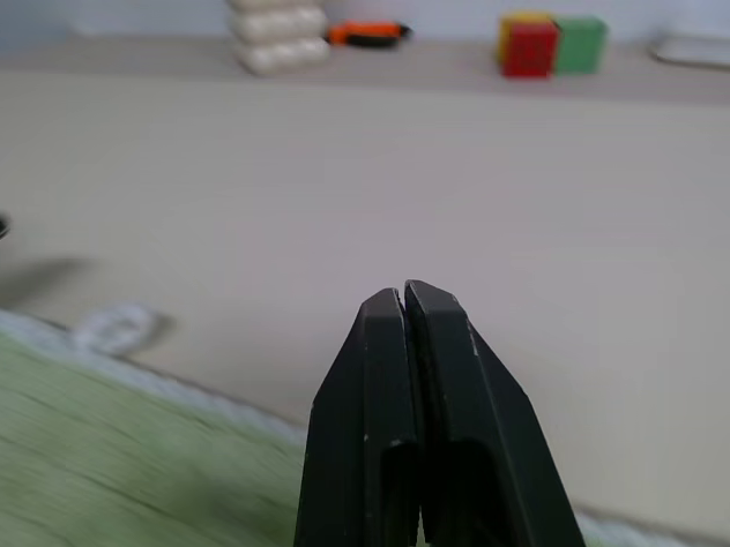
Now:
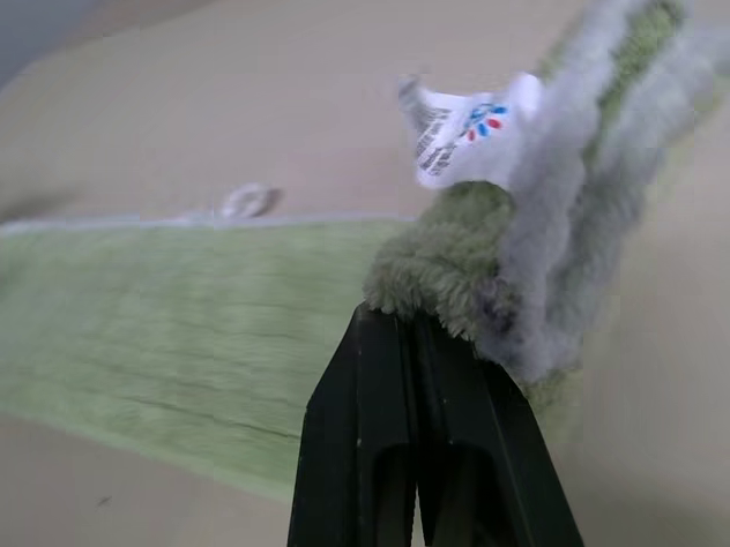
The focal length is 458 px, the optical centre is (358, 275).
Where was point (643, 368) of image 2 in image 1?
out of view
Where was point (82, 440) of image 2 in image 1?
out of view
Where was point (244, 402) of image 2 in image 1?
out of view
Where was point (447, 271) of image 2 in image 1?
moved
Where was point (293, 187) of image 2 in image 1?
hidden
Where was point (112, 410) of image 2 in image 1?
out of view
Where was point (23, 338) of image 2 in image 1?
out of view
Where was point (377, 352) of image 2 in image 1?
on the gripper
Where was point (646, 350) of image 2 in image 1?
out of view
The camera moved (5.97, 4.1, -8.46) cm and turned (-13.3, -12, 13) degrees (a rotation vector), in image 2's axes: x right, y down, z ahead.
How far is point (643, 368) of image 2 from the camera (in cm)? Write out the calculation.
In image 1: out of view, so can't triangulate
Estimated depth ≈ 12.7 cm
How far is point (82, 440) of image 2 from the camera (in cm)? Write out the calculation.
In image 1: out of view, so can't triangulate
Estimated depth ≈ 18.8 cm
